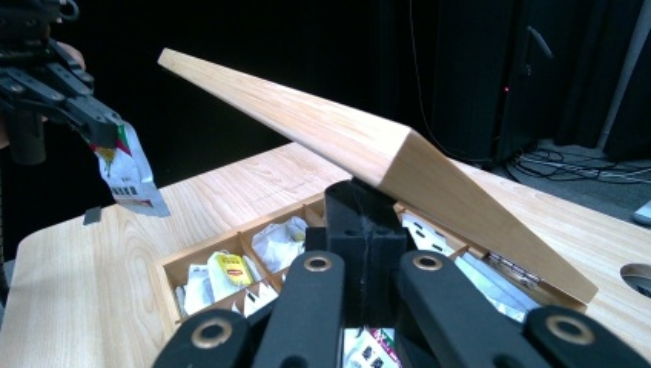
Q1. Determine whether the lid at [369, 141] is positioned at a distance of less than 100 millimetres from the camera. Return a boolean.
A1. true

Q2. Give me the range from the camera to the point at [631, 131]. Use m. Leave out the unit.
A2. 1.627

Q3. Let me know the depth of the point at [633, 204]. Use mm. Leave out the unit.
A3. 1403

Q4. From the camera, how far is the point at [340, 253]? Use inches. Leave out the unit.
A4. 3.2

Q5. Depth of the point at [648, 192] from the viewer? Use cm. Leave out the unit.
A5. 146.7

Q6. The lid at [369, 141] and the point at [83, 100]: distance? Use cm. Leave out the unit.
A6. 26.5

